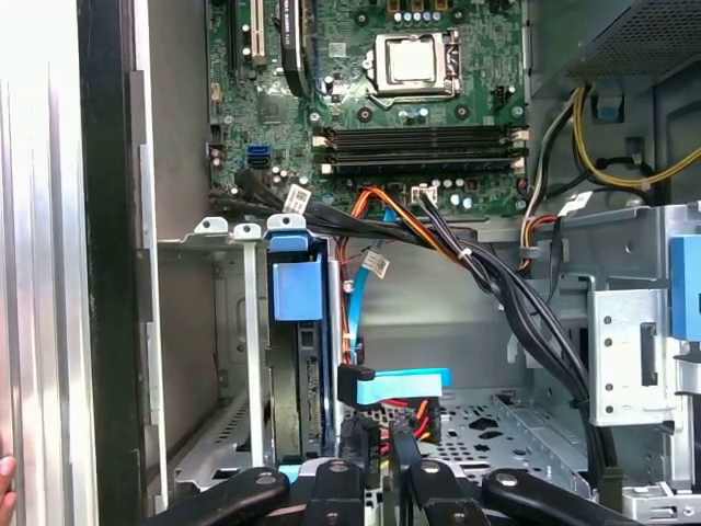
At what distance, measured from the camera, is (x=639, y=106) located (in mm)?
345

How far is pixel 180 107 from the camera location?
0.897ft

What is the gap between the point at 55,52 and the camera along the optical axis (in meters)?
0.352

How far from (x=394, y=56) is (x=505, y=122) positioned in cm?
9.9

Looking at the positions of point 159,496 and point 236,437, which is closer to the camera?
point 159,496

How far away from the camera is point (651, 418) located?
7.59 inches

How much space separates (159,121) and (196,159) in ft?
0.209

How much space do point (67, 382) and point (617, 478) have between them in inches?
15.35

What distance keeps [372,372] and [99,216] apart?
12.9 cm

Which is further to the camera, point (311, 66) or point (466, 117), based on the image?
point (466, 117)

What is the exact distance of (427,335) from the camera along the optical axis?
356mm

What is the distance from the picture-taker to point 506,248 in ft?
1.140

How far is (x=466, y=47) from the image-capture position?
13.18 inches

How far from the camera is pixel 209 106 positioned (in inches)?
13.14

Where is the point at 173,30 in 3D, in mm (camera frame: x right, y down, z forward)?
(-111, -149, 269)

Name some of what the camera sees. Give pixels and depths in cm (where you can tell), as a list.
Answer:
- seated disk (298, 363): 20.4 cm
- cable connector (352, 384)

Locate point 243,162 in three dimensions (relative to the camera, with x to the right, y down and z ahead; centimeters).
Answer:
(-8.2, -8.1, 33.3)

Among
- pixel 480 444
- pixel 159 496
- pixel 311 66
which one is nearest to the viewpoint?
pixel 159 496
